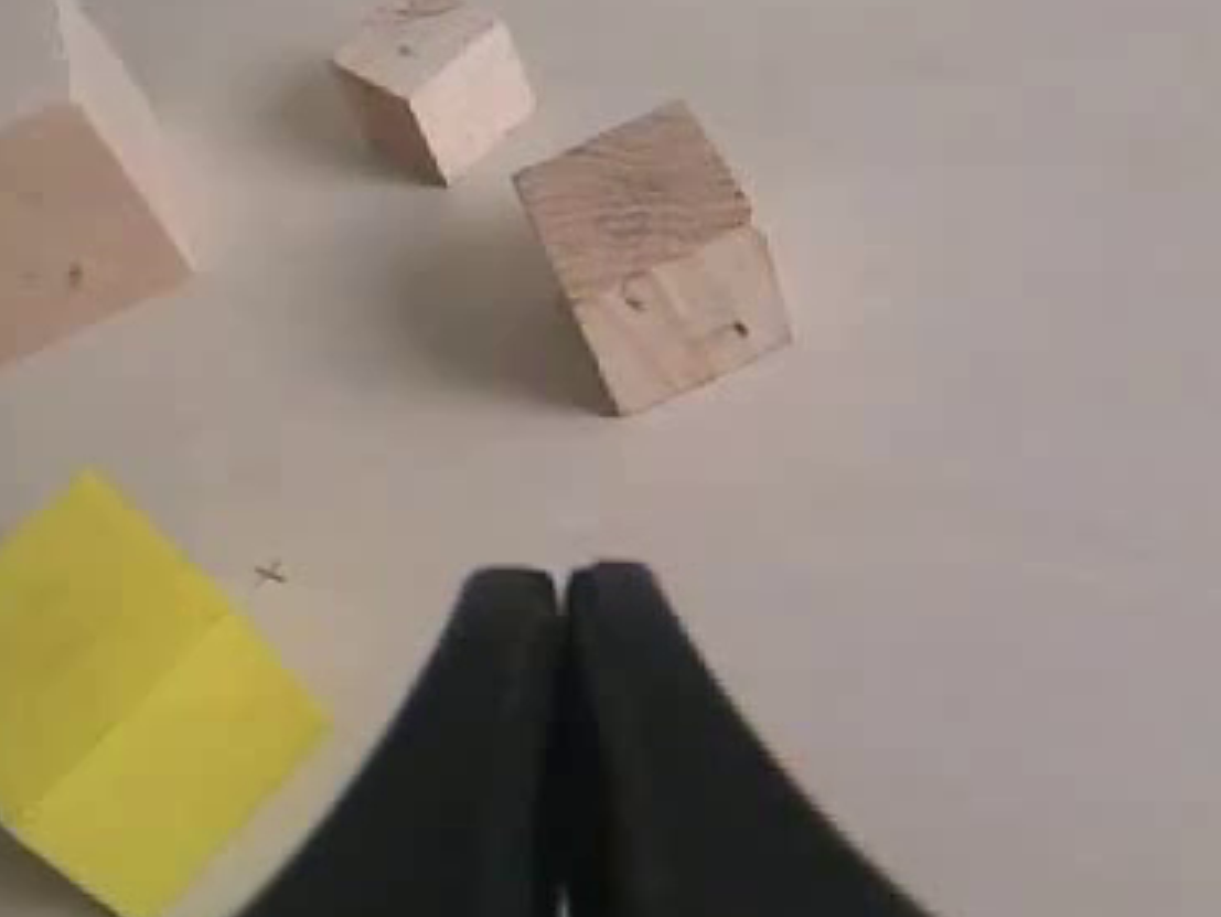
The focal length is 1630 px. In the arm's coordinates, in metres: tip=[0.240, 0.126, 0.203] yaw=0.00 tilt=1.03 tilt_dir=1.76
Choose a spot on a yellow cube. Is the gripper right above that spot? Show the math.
Yellow cube: at (87, 676)
Spot straight below the gripper: below the image
Offset right in the image ≈ -0.147 m
Offset up in the image ≈ 0.085 m
Image right, in the arm's axes = (cos(yaw), sin(yaw)) = (cos(0.00), sin(0.00)) = (1.000, 0.000)
Image up, in the arm's axes = (-sin(yaw), cos(yaw)) = (0.000, 1.000)
Move = offset right × image right + offset up × image up = -0.147 × (1.000, 0.000) + 0.085 × (0.000, 1.000) = (-0.147, 0.085) m
Target = tip + move = (0.240, 0.126) + (-0.147, 0.085) = (0.093, 0.211) m
Length of the move = √((-0.147)² + 0.085²) = 0.170 m
Lined up (within 0.02 m)? 0.170 ≥ 0.02, so no
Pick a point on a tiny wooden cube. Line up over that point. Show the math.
Tiny wooden cube: at (660, 256)
Spot straight below the gripper: below the image
Offset right in the image ≈ -0.026 m
Offset up in the image ≈ 0.182 m
Image right, in the arm's axes = (cos(yaw), sin(yaw)) = (cos(0.00), sin(0.00)) = (1.000, 0.000)
Image up, in the arm's axes = (-sin(yaw), cos(yaw)) = (0.000, 1.000)
Move = offset right × image right + offset up × image up = -0.026 × (1.000, 0.000) + 0.182 × (0.000, 1.000) = (-0.026, 0.182) m
Target = tip + move = (0.240, 0.126) + (-0.026, 0.182) = (0.214, 0.308) m
Length of the move = √((-0.026)² + 0.182²) = 0.184 m
Lined up before moving (within 0.02 m)? 0.184 ≥ 0.02, so no
